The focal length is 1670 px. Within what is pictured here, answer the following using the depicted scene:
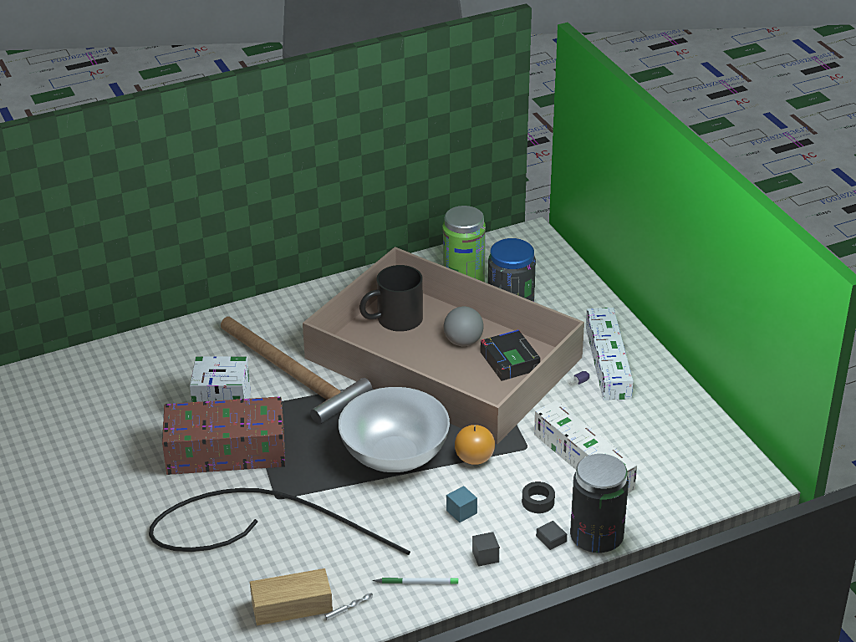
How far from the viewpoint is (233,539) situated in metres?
2.429

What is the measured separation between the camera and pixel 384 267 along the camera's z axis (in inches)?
113.17

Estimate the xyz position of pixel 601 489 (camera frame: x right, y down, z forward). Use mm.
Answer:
(243, 236, 2331)

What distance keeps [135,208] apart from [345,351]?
0.448 meters

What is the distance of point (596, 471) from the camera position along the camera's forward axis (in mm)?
2355

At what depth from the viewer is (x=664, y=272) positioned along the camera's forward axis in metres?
2.762

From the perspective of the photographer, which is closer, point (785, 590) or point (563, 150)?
point (785, 590)

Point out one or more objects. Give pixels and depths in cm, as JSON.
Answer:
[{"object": "jar", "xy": [465, 242], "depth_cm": 282.1}]

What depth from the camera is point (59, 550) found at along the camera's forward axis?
2.424 meters

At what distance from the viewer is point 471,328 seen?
108.04 inches

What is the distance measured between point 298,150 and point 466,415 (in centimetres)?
60.0

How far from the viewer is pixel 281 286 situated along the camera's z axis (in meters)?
3.041

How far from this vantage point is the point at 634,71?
15.785 feet

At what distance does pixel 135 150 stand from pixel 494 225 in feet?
2.476

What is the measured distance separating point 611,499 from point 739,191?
0.506 meters

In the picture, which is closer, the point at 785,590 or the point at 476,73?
the point at 785,590

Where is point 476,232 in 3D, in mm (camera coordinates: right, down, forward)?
(83, -149, 2823)
